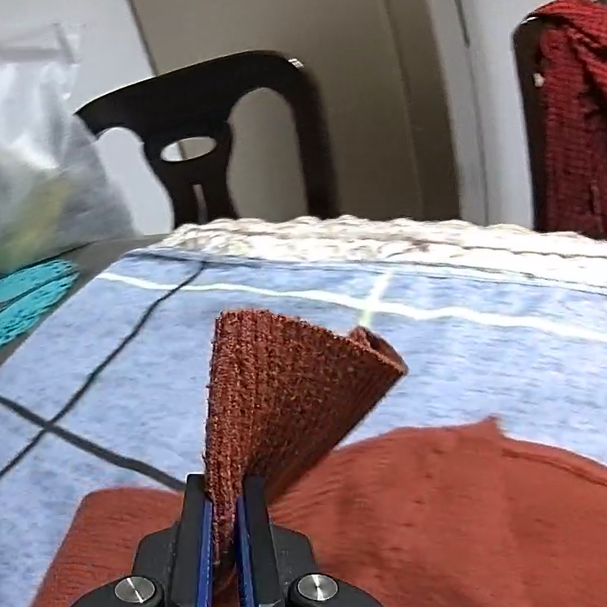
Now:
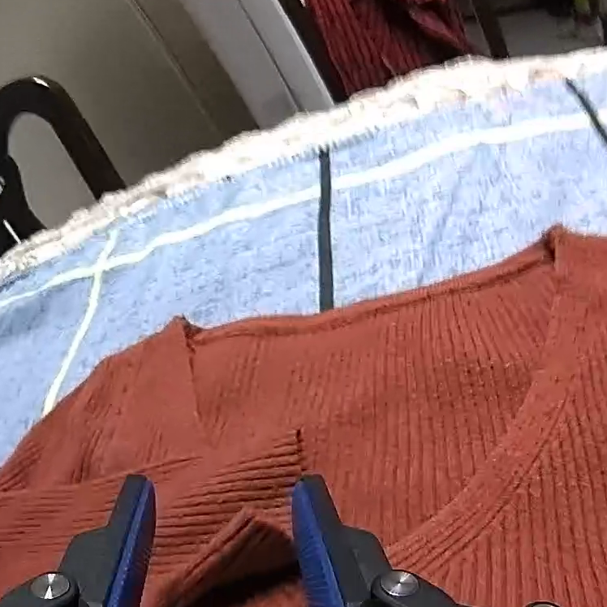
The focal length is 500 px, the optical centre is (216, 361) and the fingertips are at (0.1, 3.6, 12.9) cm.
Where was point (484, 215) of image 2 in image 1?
out of view
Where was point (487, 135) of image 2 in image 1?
out of view
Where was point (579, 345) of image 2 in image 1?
out of view
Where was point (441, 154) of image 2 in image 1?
out of view
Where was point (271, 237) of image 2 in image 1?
[582, 369]
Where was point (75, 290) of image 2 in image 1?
[334, 317]
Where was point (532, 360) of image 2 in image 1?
out of view
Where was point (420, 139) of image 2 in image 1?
out of view
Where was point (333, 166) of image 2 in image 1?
out of view
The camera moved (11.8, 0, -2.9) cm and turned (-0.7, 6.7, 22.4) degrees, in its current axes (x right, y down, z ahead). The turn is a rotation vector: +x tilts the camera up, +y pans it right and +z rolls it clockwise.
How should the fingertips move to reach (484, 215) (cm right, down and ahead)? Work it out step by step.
Same point in image 1: out of view, so can't triangulate
Depth by eye: about 18.8 cm
Right of the camera: about 11.7 cm
Down from the camera: about -6.3 cm
From the fingertips = (right, down, depth) - fingertips = (11.7, -6.3, 18.8) - (0.1, 3.6, 12.9) = (11.6, -9.9, 5.9) cm
Between the fingers? no
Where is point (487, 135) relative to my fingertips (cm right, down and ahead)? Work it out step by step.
Same point in image 1: out of view, so can't triangulate
Depth by eye: about 20.5 cm
Right of the camera: about 13.6 cm
Down from the camera: about -11.3 cm
From the fingertips = (right, down, depth) - fingertips = (13.6, -11.3, 20.5) - (0.1, 3.6, 12.9) = (13.5, -14.9, 7.6) cm
Between the fingers? no
